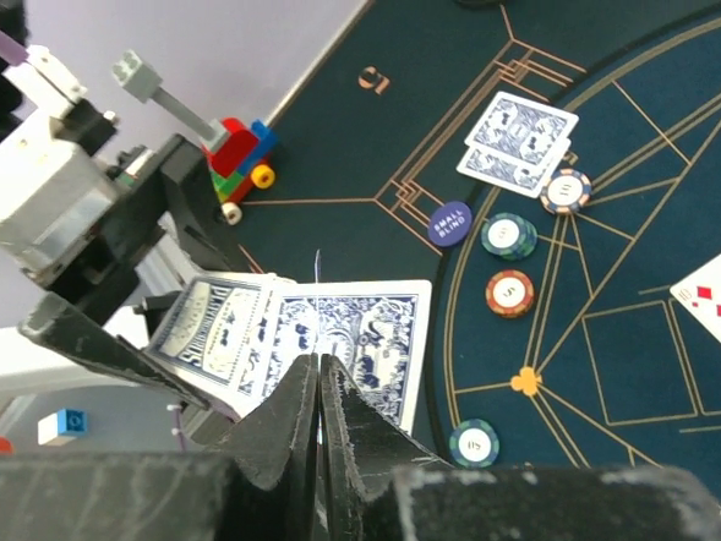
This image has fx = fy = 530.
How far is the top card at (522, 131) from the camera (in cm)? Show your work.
Physical size ≈ 8.1 cm
Endpoints: (481, 116), (556, 143)
Apparent size = sqrt((556 - 481)^2 + (143 - 116)^2) = 80 px
Distance from the camera = focal length * physical size / apparent size = 530 * 8.1 / 80 = 53.7 cm
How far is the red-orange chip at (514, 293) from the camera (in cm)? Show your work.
Physical size ≈ 4.1 cm
Endpoints: (485, 293), (534, 293)
Apparent size = 534 - 485 = 49 px
Distance from the camera = focal length * physical size / apparent size = 530 * 4.1 / 49 = 44.3 cm
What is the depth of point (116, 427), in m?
0.69
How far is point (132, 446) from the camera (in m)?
0.67
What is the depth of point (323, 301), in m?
0.24
